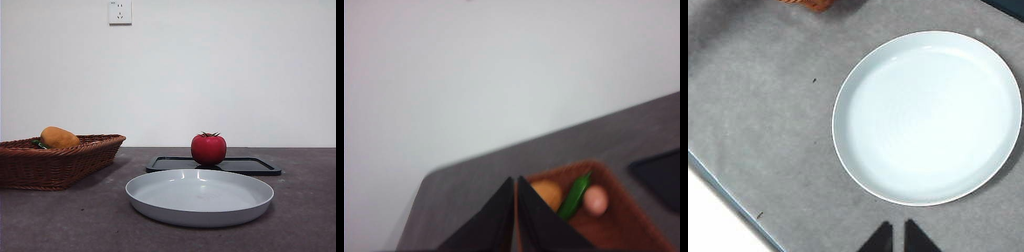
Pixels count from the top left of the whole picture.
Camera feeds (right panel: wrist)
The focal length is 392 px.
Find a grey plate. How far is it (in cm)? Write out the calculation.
Location: (872, 166)
Endpoints: (860, 185), (993, 51)
Span in the image = √((993 − 860)² + (185 − 51)²) = 189 px
Actual span ≈ 18.4 cm
Distance from the camera = focal length × actual span / span in the image = 392 × 18.4 / 189 = 38.2 cm
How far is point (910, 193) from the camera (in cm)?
36.7
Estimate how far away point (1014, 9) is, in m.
0.408
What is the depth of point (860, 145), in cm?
39.9
